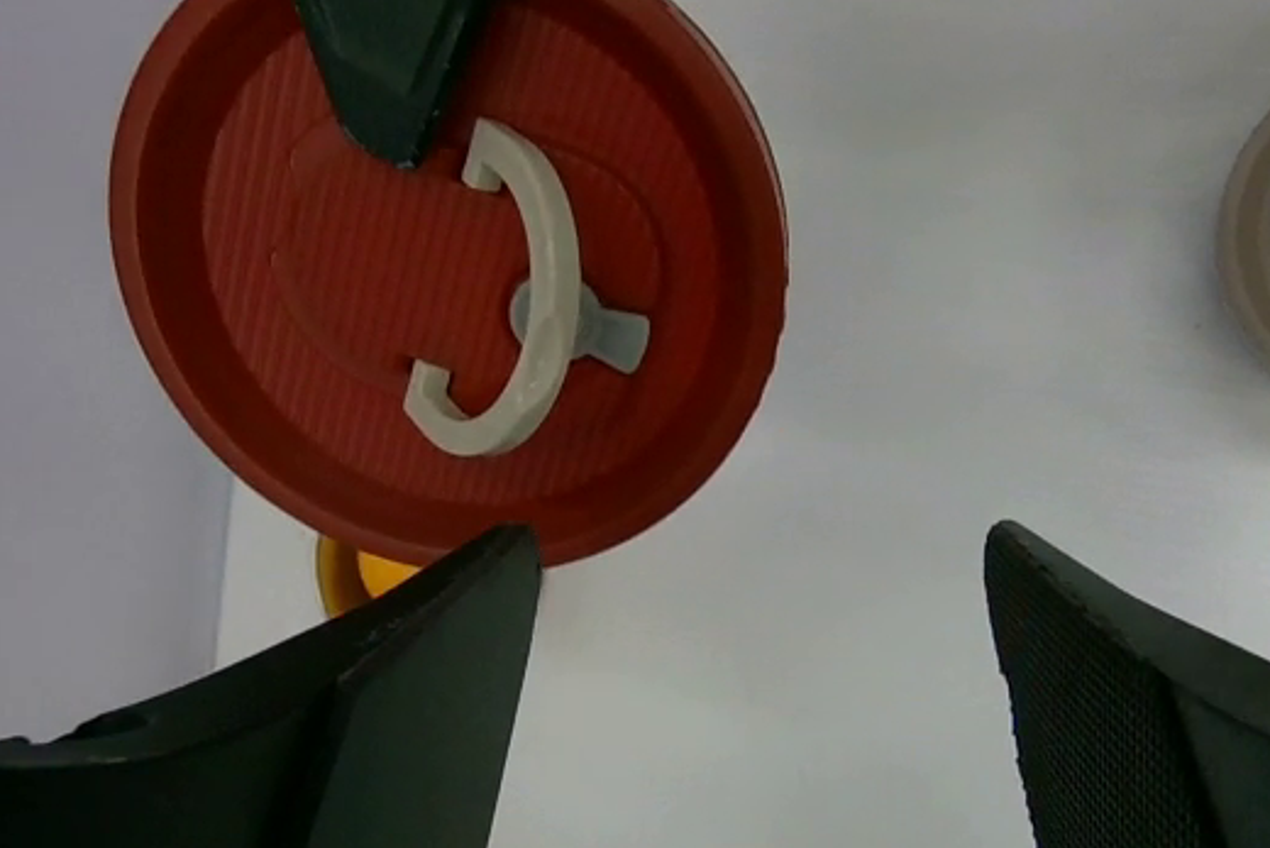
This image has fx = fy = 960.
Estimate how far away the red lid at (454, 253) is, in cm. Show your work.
Real span ≈ 10.9 cm
Edge pixels: (117, 265), (786, 242)
Apparent span = √((786 − 117)² + (265 − 242)²) = 669 px
Distance = focal length × real span / apparent span = 960 × 10.9 / 669 = 15.6 cm
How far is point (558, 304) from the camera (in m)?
0.15
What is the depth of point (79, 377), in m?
0.53
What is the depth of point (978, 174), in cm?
39.7
